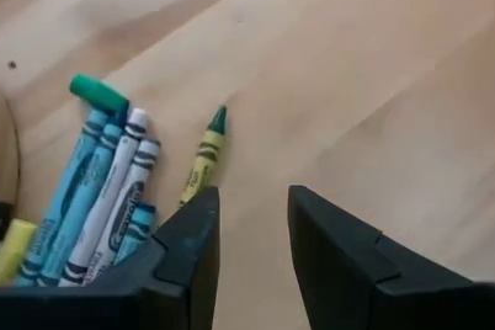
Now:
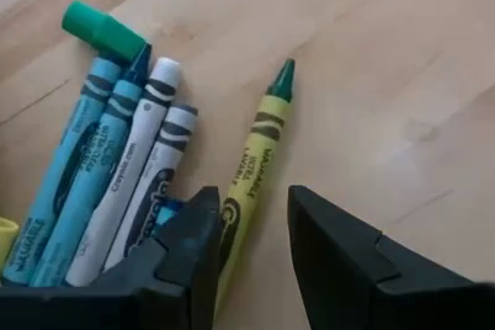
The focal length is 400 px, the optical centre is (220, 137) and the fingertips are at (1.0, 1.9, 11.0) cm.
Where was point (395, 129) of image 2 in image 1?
[299, 152]
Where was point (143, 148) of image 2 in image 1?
[122, 168]
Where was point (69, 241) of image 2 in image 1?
[71, 233]
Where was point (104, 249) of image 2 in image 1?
[95, 237]
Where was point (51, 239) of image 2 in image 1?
[59, 232]
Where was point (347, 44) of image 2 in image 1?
[263, 94]
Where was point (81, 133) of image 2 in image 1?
[81, 160]
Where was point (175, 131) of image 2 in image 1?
[144, 156]
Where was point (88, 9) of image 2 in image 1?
[87, 78]
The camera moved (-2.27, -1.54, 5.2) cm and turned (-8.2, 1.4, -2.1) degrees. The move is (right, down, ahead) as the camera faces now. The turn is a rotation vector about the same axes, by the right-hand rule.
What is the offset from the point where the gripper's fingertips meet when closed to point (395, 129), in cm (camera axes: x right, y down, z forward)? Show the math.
Match in image 1: (299, 152)
Lens distortion: small
Corrected for the turn = (299, 152) rotated by (8.2, -1.4, 2.1) degrees = (290, 97)
Disparity in x = 290 - 395 = -105 px
Pixels from centre = 290 - 220 = 70 px
Depth = (focal length · move right - pixels from centre · move ahead) / disparity = (400 · (-2.27) - 70 · 5.2) / (-105) = (-908 - 364) / (-105) = -1272 / (-105) = 12.1 cm
Right of the camera = (x - centre x) · depth / focal length = (395 - 220) · 12.1 / 400 = 5.3 cm
Down from the camera = (y - centre y) · depth / focal length = (129 - 137) · 12.1 / 400 = -0.2 cm
Offset = (right, down, depth) - fingertips = (5.3, -0.2, 12.1) - (1.0, 1.9, 11.0) = (4.3, -2.1, 1.1) cm
Is that point where the fingertips would close? no
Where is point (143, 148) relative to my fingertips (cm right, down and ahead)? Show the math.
Match in image 1: (122, 168)
Lens distortion: small
Corrected for the turn = (122, 168) rotated by (8.2, -1.4, 2.1) degrees = (112, 107)
Disparity in y = 107 - 148 = -41 px
Pixels from centre = 107 - 137 = -30 px
Depth = (focal length · move down - pixels from centre · move ahead) / disparity = (400 · (-1.54) - (-30) · 5.2) / (-41) = (-616 - (-156)) / (-41) = -460 / (-41) = 11.2 cm
Right of the camera = (x - centre x) · depth / focal length = (143 - 220) · 11.2 / 400 = -2.2 cm
Down from the camera = (y - centre y) · depth / focal length = (148 - 137) · 11.2 / 400 = 0.3 cm
Offset = (right, down, depth) - fingertips = (-2.2, 0.3, 11.2) - (1.0, 1.9, 11.0) = (-3.2, -1.6, 0.2) cm
Is that point where the fingertips would close? maybe
